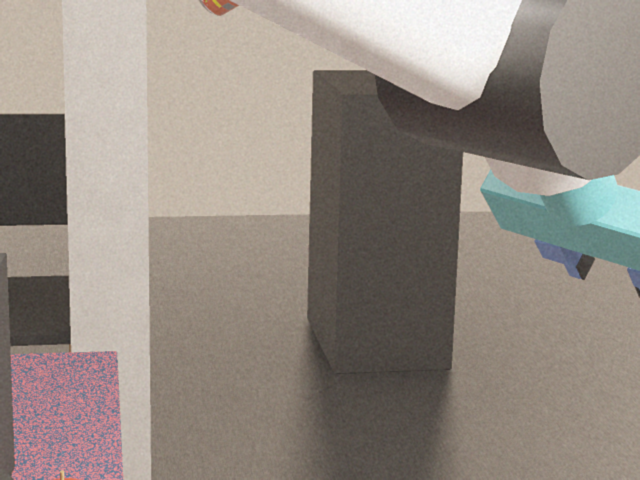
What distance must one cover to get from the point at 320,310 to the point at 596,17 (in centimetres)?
338.3

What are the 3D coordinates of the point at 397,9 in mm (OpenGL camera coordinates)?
(36, 107, -600)

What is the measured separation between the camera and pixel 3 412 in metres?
0.942

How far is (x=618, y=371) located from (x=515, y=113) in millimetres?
3354

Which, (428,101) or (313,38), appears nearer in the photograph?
(313,38)

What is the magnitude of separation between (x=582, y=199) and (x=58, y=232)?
465.6 centimetres

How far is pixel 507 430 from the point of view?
3.414m

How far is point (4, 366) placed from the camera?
37.20 inches

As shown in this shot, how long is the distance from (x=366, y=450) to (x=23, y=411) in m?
2.235

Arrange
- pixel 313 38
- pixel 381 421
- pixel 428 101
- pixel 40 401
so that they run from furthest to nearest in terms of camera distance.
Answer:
pixel 381 421, pixel 40 401, pixel 428 101, pixel 313 38

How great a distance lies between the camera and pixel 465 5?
2.016 ft

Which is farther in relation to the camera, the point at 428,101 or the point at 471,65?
the point at 428,101

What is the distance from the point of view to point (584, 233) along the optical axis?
2.656ft

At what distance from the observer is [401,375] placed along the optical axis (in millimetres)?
3786

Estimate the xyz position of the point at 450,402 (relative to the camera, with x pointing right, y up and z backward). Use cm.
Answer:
(36.2, -45.1, -359.3)

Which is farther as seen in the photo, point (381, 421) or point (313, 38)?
point (381, 421)

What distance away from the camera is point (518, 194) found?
0.821 m

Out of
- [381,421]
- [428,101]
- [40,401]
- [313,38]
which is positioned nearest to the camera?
[313,38]

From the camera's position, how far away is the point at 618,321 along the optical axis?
14.181 feet

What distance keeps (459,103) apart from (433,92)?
0.017m

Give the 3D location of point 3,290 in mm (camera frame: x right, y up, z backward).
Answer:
(-229, -37, -938)

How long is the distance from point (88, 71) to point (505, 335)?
205.0 centimetres

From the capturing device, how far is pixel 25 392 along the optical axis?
114.0 cm
